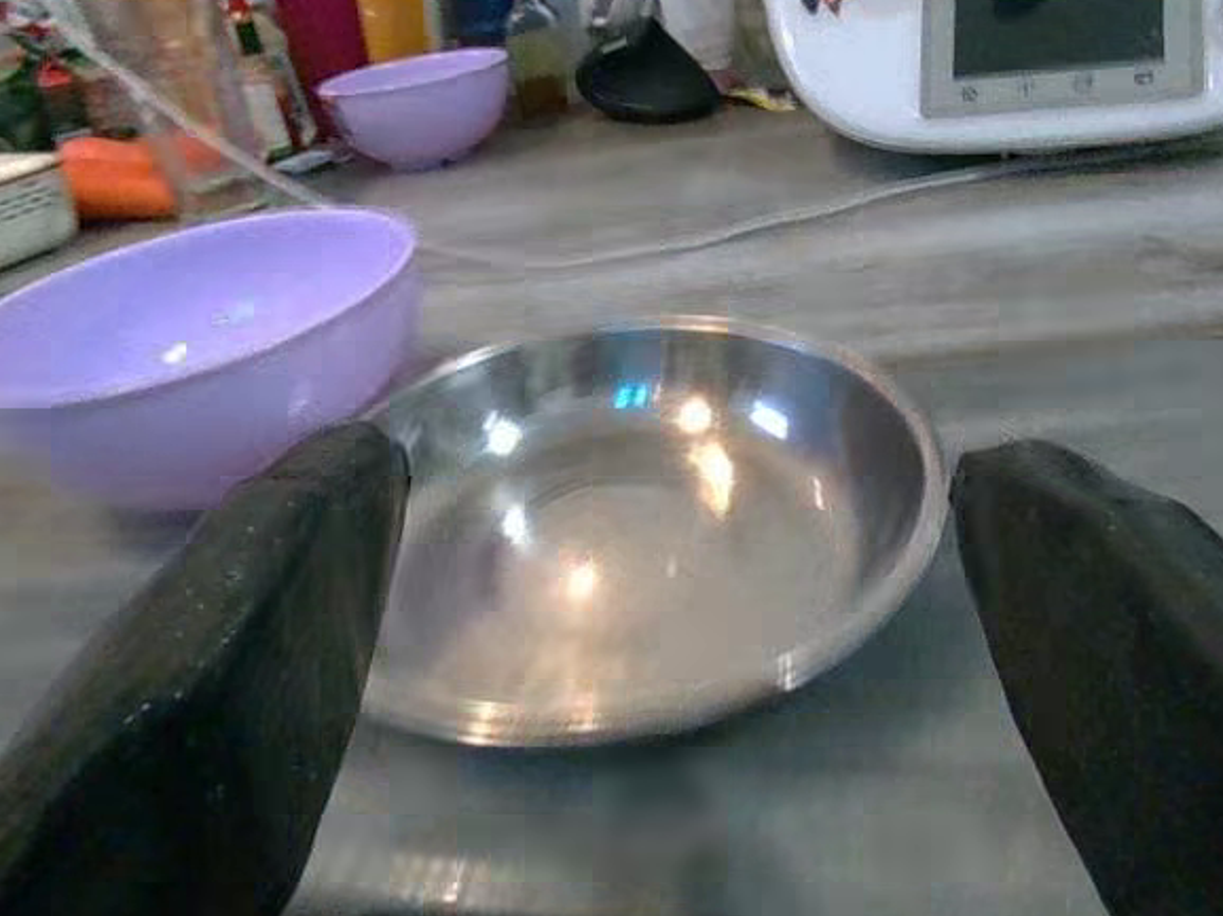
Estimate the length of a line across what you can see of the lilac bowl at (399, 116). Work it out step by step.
Real size ≈ 11.5 cm
Edge pixels: (342, 128), (506, 95)
Apparent size = √((506 - 342)² + (128 - 95)²) = 167 px
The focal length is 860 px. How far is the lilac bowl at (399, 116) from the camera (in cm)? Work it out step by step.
Distance from the camera = focal length · real size / apparent size = 860 · 11.5 / 167 = 59.2 cm
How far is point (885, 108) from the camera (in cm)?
42.0
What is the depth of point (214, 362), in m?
0.203
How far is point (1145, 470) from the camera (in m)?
0.208
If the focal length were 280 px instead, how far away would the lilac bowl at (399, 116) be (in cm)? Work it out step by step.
Distance from the camera = focal length · real size / apparent size = 280 · 11.5 / 167 = 19.3 cm
